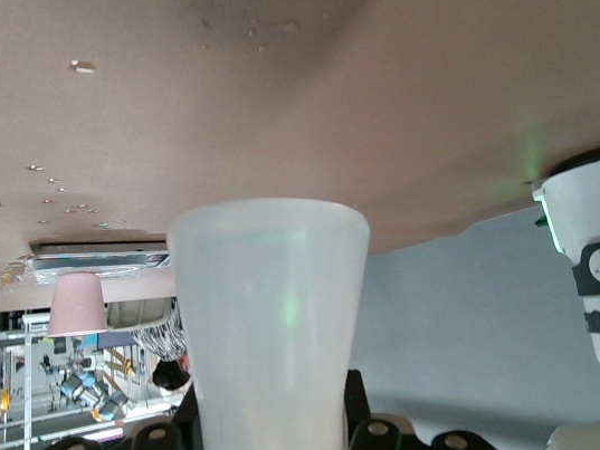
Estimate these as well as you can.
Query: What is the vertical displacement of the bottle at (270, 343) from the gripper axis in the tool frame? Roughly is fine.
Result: up: 3 centimetres
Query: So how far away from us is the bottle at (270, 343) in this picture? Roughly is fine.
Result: 12 centimetres
